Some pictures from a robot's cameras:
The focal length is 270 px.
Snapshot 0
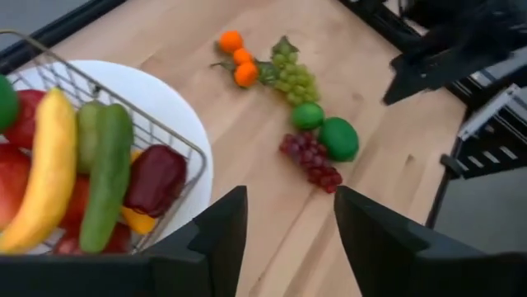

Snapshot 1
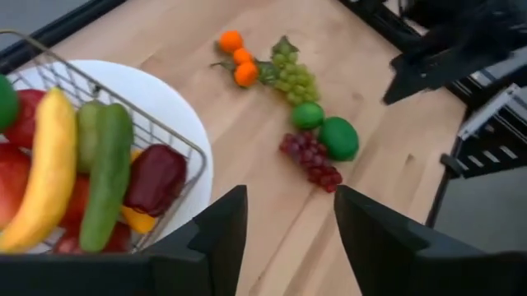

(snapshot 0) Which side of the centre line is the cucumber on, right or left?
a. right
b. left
b. left
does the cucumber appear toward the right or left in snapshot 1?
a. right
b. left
b. left
